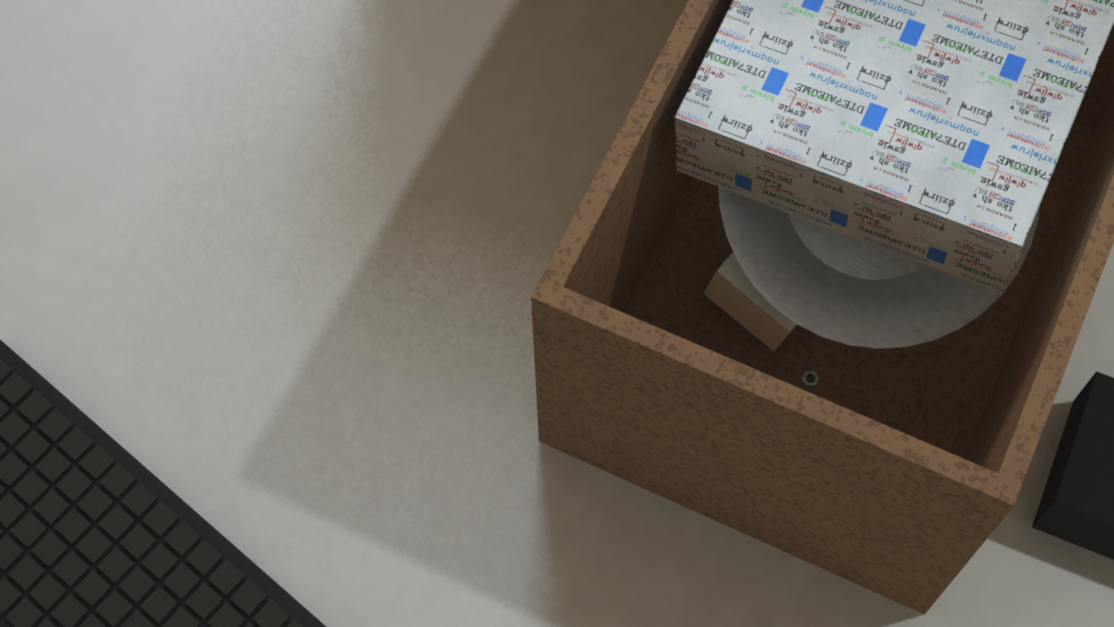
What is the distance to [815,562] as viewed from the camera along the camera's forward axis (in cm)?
99.8

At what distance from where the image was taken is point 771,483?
91.5cm

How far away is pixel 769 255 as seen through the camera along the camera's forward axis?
96.5cm

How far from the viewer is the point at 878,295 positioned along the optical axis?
3.183 feet

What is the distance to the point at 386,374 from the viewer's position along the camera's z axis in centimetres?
105.8

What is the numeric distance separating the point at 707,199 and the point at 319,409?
0.969 ft

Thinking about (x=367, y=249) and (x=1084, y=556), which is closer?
(x=1084, y=556)

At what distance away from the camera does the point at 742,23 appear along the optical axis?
2.976 feet

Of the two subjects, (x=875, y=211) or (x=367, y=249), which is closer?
(x=875, y=211)

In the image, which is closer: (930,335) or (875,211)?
(875,211)

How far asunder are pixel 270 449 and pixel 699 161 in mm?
335

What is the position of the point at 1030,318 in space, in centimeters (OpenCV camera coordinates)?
(28.6, 0.3, 98.7)

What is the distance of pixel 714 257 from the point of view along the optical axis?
1.087m

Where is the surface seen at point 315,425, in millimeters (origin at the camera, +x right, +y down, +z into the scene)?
(-154, 72, 1044)

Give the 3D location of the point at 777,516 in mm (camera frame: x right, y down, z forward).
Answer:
(129, 119, 958)

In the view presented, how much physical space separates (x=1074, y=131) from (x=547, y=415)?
429 mm

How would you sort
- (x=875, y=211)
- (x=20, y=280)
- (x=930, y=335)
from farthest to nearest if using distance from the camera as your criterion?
(x=20, y=280)
(x=930, y=335)
(x=875, y=211)

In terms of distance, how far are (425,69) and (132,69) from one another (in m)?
0.207

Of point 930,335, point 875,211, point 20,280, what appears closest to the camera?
point 875,211

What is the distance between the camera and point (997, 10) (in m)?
0.897

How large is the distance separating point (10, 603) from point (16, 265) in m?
0.237

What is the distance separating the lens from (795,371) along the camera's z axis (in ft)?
3.456

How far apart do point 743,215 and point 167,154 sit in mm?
415
